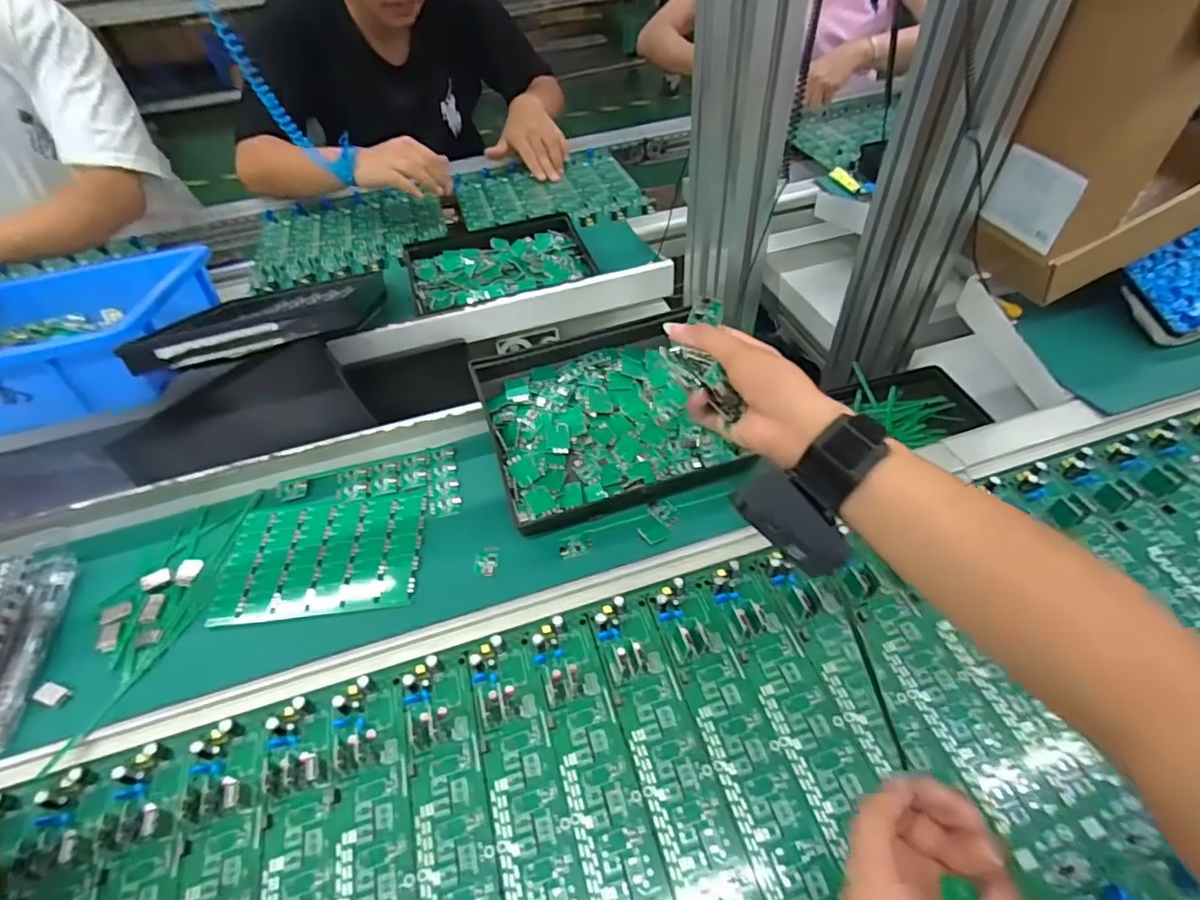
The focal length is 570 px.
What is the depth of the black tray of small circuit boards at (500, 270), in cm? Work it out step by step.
Edges: (409, 283), (584, 243)
Actual size ≈ 23.3 cm
Apparent size = √((584 − 409)² + (283 − 243)²) = 180 px
Depth = focal length × actual size / apparent size = 570 × 23.3 / 180 = 73.8 cm
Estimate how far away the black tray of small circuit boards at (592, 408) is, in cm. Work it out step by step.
Edges: (514, 524), (748, 459)
Actual size ≈ 22.4 cm
Apparent size = √((748 − 514)² + (524 − 459)²) = 243 px
Depth = focal length × actual size / apparent size = 570 × 22.4 / 243 = 52.5 cm
